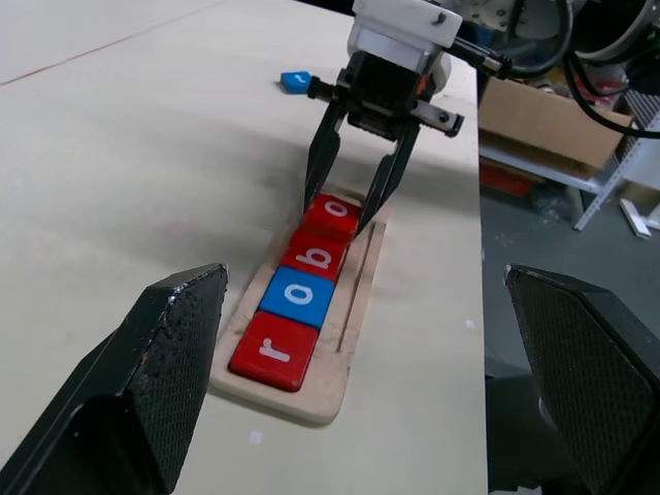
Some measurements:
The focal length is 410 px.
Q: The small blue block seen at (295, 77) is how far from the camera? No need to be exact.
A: roughly 427mm
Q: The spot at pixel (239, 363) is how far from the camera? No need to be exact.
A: roughly 177mm
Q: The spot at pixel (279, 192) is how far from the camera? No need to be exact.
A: roughly 291mm
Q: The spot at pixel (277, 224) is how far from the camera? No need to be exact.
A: roughly 264mm
